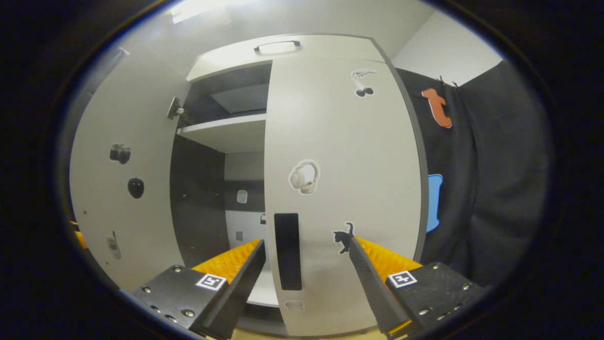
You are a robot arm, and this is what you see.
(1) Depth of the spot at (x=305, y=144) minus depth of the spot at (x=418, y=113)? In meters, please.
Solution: Around -0.341 m.
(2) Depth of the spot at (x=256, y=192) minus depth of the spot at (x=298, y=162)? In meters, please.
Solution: Around 0.311 m.
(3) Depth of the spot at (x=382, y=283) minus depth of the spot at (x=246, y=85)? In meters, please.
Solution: Around -0.317 m.
